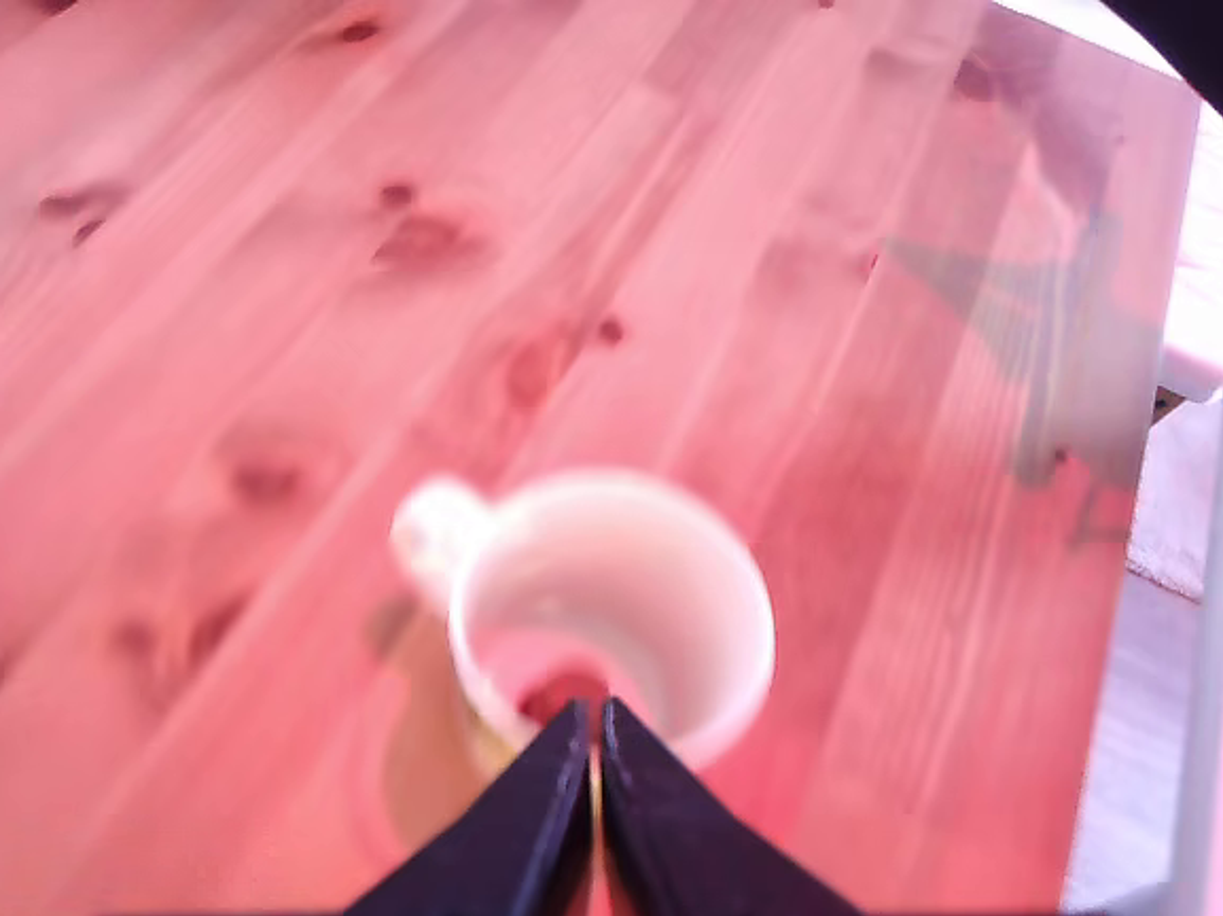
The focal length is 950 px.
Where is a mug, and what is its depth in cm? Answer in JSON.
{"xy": [605, 573], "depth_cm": 28.6}
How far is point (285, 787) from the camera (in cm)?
28.3
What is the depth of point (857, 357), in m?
0.401
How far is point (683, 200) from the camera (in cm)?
43.1
